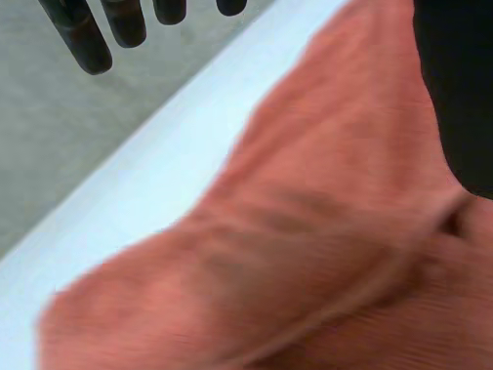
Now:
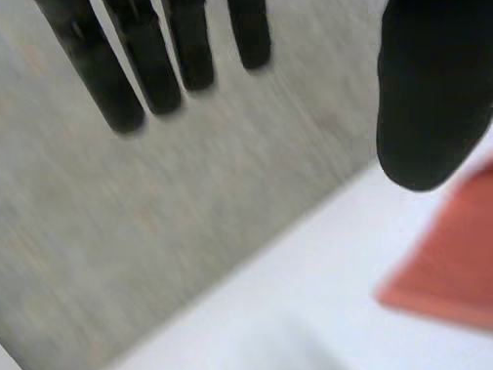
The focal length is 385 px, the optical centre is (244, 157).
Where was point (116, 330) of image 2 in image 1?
out of view
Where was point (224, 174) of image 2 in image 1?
[1, 140]
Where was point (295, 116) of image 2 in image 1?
[69, 75]
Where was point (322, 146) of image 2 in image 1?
[103, 101]
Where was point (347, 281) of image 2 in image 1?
[100, 223]
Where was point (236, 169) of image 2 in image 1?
[14, 133]
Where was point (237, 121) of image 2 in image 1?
[5, 86]
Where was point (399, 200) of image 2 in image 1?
[157, 145]
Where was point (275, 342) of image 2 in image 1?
[39, 284]
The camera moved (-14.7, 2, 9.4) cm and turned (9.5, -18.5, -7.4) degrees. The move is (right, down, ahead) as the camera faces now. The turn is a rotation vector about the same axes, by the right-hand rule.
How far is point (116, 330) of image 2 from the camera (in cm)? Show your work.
Match in image 1: out of view, so can't triangulate
Depth by eye ≈ 58.2 cm
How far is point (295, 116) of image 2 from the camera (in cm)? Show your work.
Match in image 1: (69, 75)
Lens distortion: small
With the camera's turn undone = (69, 75) rotated by (-9.5, 18.5, 7.4) degrees = (213, 132)
Disparity in x = 213 - 295 = -82 px
Pixels from centre = 213 - 244 = -31 px
Depth = (focal length × move right - pixels from centre × move ahead) / disparity = (385 × (-14.7) - (-31) × 9.4) / (-82) = (-5659.5 - (-291.4)) / (-82) = -5368.1 / (-82) = 65.5 cm
